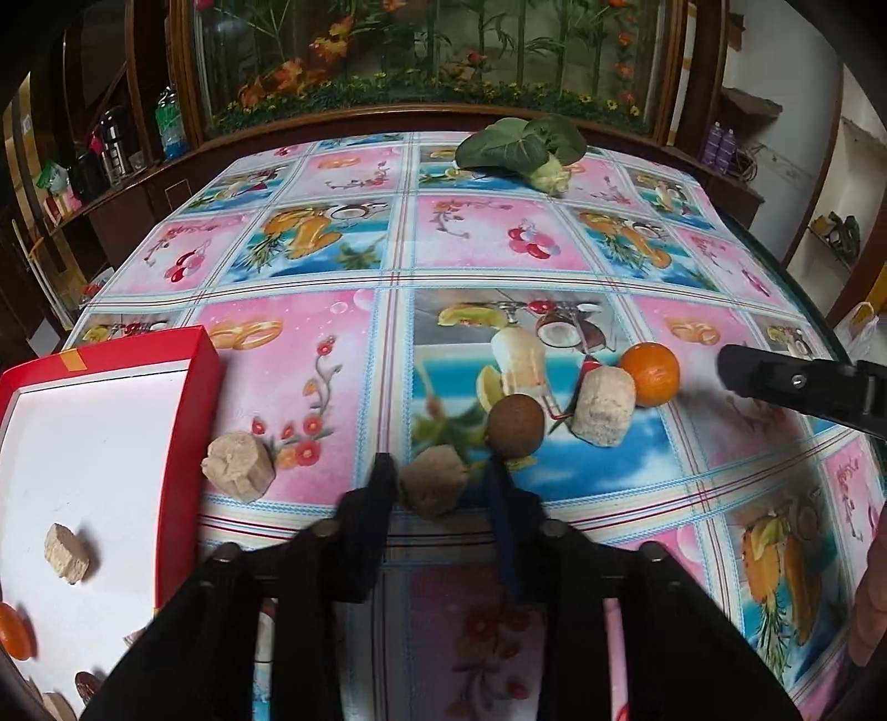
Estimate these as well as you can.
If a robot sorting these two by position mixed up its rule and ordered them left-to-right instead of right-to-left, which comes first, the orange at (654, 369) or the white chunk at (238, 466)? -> the white chunk
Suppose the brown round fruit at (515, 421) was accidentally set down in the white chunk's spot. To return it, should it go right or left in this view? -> right
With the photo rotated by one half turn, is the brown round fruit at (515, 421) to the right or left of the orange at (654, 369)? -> right
